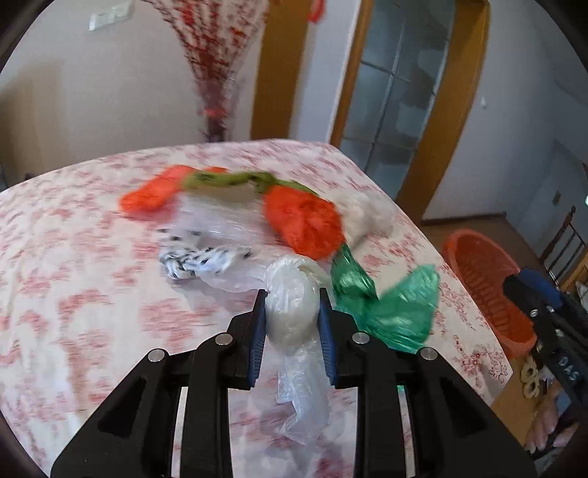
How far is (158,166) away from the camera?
33.9cm

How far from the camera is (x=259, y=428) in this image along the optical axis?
111 mm

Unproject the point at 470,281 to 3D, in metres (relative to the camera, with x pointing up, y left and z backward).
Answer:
(-0.105, -0.433, -0.424)

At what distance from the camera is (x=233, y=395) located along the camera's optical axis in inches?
4.98

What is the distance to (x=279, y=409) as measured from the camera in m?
0.12

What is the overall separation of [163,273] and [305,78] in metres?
0.88

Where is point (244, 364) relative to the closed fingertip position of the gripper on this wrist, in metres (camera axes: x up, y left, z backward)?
(-0.008, 0.016, 0.063)

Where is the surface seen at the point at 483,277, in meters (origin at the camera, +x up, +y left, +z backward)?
(-0.092, -0.454, -0.397)

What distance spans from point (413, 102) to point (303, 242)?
5.398 feet

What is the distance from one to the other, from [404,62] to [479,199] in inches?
70.17

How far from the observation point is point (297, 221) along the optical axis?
7.83 inches

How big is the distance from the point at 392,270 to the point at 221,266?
19.2 centimetres

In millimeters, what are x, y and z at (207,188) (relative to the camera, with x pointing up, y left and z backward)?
(53, 90, -224)

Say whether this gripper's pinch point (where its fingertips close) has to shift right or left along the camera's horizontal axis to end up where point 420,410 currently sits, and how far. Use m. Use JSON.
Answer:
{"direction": "right", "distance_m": 0.040}

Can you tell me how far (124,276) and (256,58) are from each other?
81.8cm

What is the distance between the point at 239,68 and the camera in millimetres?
629

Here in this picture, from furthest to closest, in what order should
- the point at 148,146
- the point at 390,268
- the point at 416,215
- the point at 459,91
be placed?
the point at 416,215
the point at 459,91
the point at 148,146
the point at 390,268

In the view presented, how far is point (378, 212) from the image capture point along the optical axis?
0.29 metres

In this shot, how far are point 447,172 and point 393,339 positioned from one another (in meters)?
1.79

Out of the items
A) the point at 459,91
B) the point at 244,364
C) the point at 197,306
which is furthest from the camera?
the point at 459,91

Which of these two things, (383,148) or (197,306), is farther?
(383,148)

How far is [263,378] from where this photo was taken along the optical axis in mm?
141

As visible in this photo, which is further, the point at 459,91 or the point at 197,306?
the point at 459,91

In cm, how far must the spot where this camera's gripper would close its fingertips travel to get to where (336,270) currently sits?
5.3

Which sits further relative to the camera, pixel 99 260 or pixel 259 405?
pixel 99 260

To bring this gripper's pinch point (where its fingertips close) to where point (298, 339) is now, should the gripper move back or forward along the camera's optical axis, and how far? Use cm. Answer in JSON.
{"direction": "back", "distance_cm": 2.7}

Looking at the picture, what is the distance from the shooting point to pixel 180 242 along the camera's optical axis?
0.648 feet
